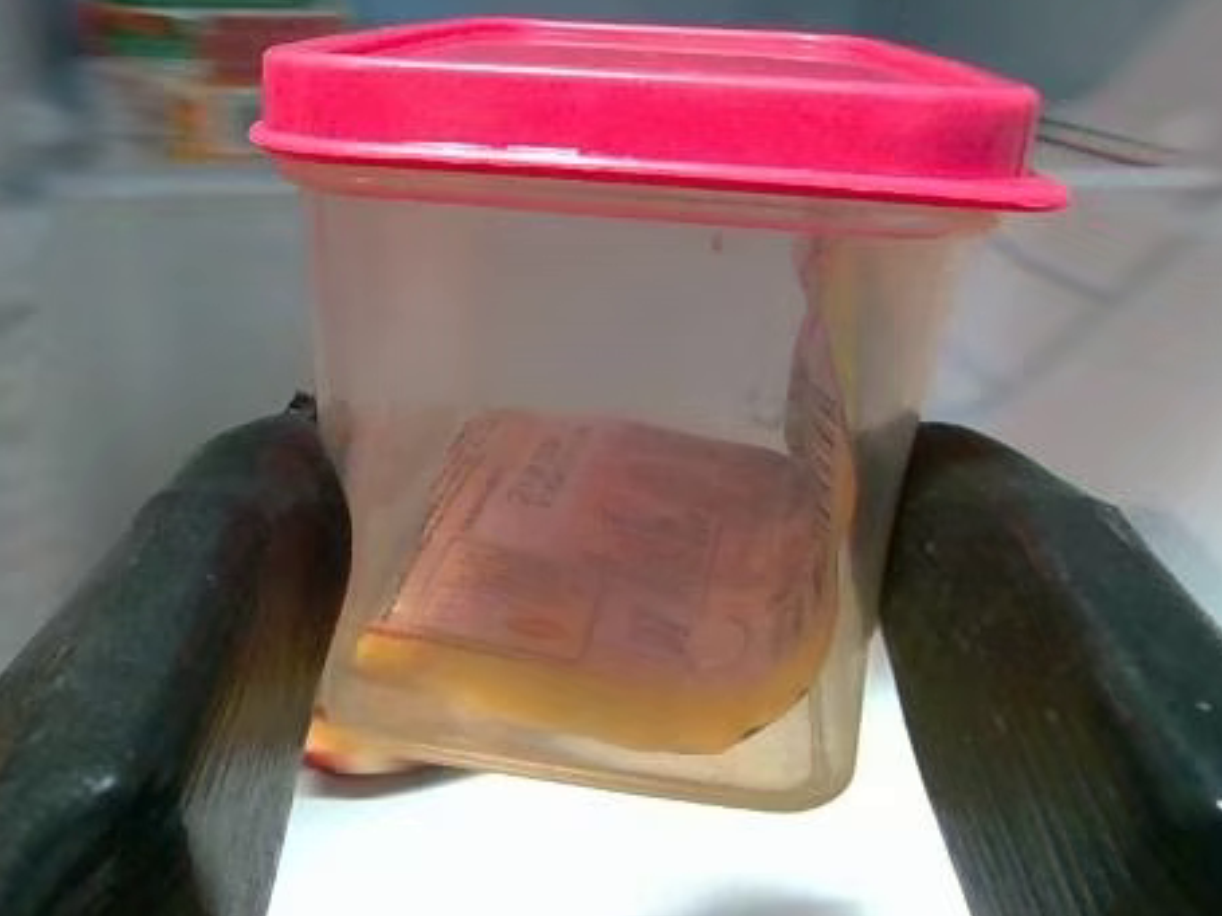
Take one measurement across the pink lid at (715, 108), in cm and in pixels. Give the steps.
Physical span ≈ 5.5 cm
Edge pixels: (267, 79), (1031, 130)
Span in pixels = √((1031 − 267)² + (130 − 79)²) = 766 px
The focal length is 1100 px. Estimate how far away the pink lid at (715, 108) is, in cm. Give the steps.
Depth = focal length × physical span / span in pixels = 1100 × 5.5 / 766 = 7.9 cm
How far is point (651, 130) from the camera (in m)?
0.076
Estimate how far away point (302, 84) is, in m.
0.081
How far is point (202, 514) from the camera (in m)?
0.078
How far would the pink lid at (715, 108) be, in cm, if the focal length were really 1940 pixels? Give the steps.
Depth = focal length × physical span / span in pixels = 1940 × 5.5 / 766 = 13.9 cm
